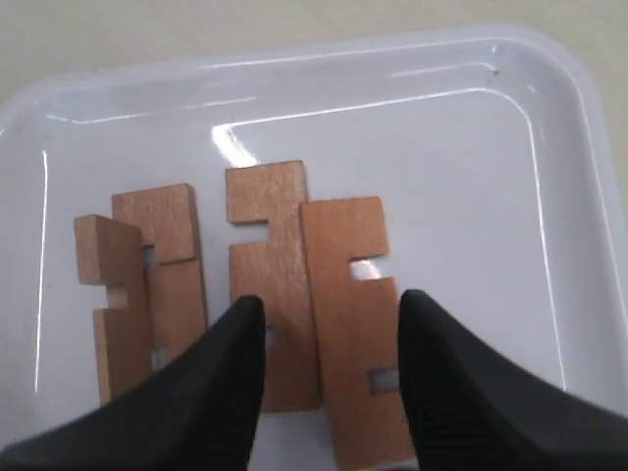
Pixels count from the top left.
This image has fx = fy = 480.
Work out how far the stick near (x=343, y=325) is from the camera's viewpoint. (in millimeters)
The stick near (x=343, y=325) lies at roughly 145 mm from the camera.
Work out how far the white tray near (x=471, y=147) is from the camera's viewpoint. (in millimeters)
The white tray near (x=471, y=147) lies at roughly 160 mm from the camera.
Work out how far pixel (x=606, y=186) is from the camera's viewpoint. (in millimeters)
Pixel (x=606, y=186) lies at roughly 145 mm from the camera.
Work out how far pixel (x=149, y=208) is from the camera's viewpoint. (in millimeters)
Pixel (x=149, y=208) lies at roughly 159 mm from the camera.
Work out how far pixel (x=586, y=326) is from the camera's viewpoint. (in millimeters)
Pixel (x=586, y=326) lies at roughly 145 mm from the camera.
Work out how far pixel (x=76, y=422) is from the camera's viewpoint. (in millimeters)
Pixel (x=76, y=422) lies at roughly 64 mm from the camera.
